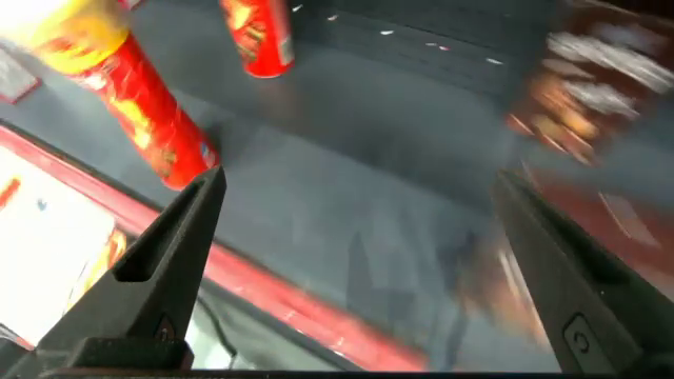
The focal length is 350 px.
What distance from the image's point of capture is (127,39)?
23.4cm

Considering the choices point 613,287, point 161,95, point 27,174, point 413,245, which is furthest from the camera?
point 27,174

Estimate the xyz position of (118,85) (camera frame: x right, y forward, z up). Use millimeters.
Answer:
(-153, 242, 73)

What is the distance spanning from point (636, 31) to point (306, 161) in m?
0.296

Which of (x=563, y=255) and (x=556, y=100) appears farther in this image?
(x=556, y=100)

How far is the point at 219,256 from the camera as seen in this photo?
33.3cm

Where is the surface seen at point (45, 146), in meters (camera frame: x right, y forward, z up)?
(-0.332, 0.392, 0.048)

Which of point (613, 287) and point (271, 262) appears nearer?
point (613, 287)

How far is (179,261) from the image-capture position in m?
0.086

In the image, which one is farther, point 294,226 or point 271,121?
point 271,121

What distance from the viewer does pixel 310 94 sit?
0.422 metres

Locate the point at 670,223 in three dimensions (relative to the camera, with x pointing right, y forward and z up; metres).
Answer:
(0.313, 0.319, -0.033)

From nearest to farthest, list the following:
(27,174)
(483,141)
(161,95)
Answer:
(161,95), (483,141), (27,174)

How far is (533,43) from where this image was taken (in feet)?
1.418

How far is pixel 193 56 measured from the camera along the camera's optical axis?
457mm

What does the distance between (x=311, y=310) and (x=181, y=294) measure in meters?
0.236

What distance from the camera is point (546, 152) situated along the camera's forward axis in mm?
363

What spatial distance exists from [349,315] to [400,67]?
0.992 feet

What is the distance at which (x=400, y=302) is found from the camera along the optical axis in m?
0.301

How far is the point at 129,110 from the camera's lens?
26.1 cm

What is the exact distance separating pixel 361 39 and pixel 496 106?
0.196m

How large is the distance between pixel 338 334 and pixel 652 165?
0.358 metres
